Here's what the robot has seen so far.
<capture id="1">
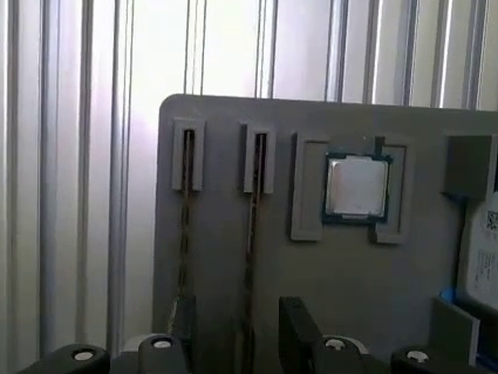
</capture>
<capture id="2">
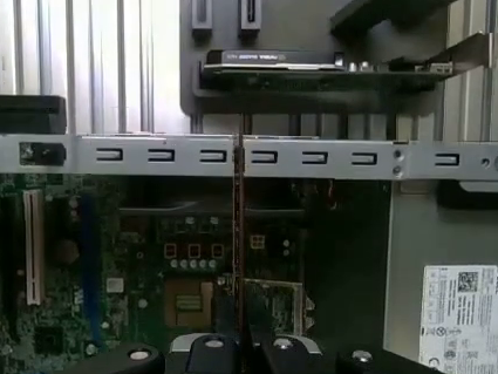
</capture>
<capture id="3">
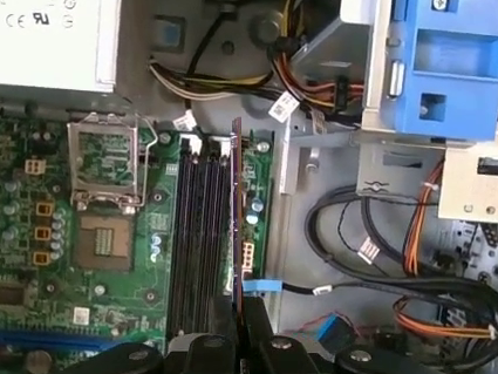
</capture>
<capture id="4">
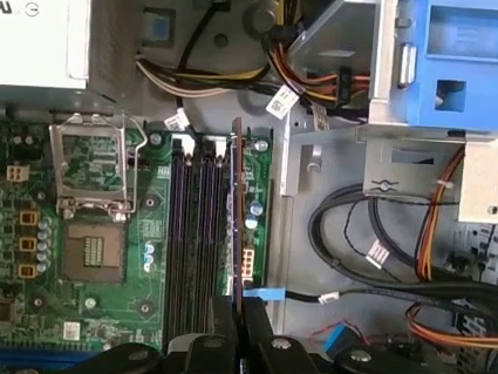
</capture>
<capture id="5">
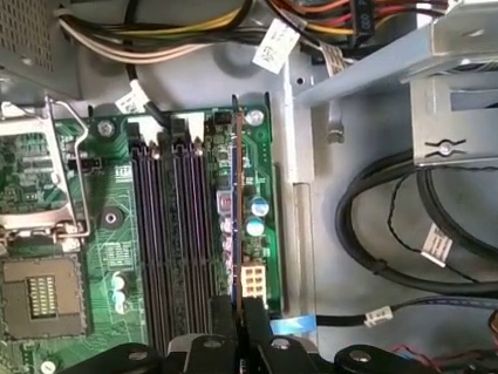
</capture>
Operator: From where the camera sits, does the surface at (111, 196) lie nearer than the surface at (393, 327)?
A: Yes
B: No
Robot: A
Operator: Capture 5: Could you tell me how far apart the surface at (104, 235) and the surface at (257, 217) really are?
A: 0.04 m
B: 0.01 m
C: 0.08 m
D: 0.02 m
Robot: C
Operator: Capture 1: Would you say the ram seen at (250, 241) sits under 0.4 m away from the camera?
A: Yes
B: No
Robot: A
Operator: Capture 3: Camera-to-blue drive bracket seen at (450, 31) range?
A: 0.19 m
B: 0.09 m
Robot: A
